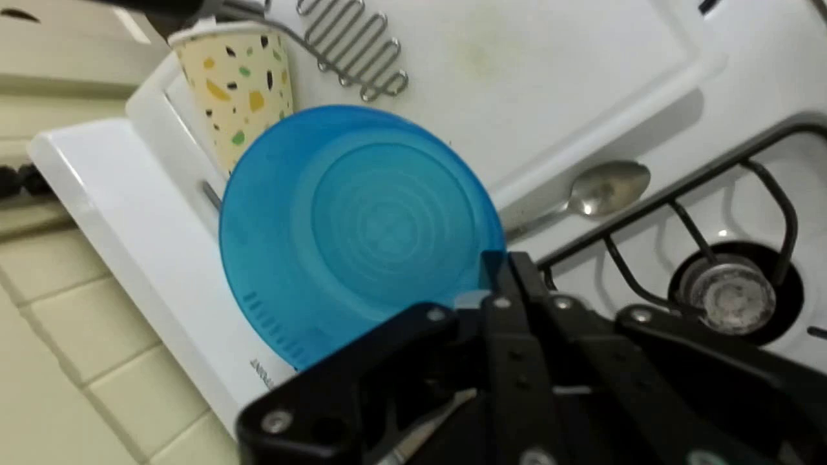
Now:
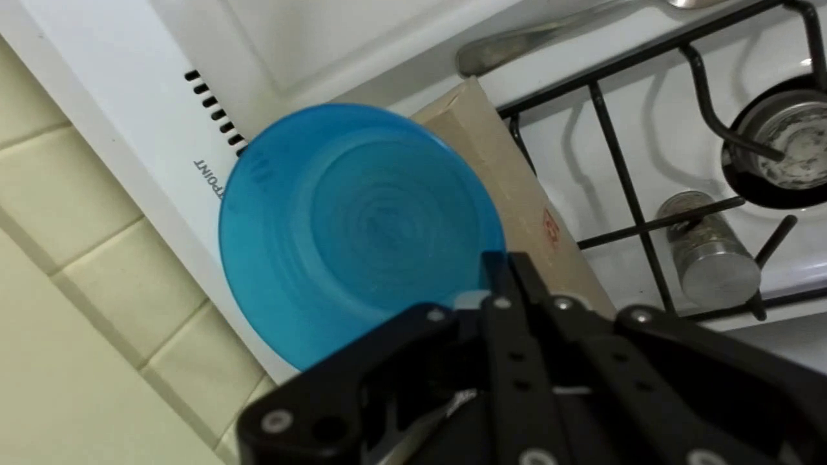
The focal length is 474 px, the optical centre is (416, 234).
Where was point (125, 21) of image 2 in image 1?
[207, 267]
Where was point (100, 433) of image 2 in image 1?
out of view
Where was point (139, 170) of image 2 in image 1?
[212, 374]
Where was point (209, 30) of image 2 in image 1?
hidden
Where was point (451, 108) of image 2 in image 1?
hidden
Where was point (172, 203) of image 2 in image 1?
[234, 398]
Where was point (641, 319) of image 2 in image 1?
on the gripper
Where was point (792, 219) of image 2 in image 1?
hidden
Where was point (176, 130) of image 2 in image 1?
[239, 340]
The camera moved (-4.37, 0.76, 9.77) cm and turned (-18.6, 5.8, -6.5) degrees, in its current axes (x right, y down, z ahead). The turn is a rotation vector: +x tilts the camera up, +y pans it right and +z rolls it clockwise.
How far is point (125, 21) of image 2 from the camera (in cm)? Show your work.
Match in image 1: (207, 267)
Lens distortion: small
With the camera's turn undone = (207, 267) rotated by (18.6, -5.8, 6.5) degrees = (143, 78)
Disparity in y = 78 - 21 = 57 px
Pixels from centre = 78 - 234 = -156 px
Depth = (focal length * move down - pixels from centre * move ahead) / disparity = (474 * 0.76 - (-156) * 9.77) / 57 = (360.24 - (-1524.12)) / 57 = 1884.36 / 57 = 33.1 cm
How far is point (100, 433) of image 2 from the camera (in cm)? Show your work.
Match in image 1: out of view, so can't triangulate
Depth ~ 28.4 cm
